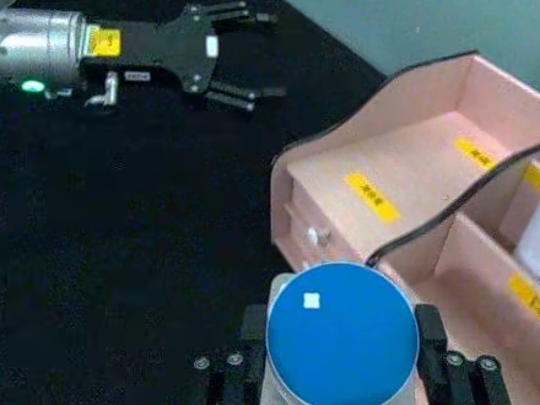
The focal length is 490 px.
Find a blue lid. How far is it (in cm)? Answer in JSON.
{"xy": [341, 327], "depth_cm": 15.1}
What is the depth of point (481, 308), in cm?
29.9
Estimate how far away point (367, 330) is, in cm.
15.0
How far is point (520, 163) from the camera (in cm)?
30.4
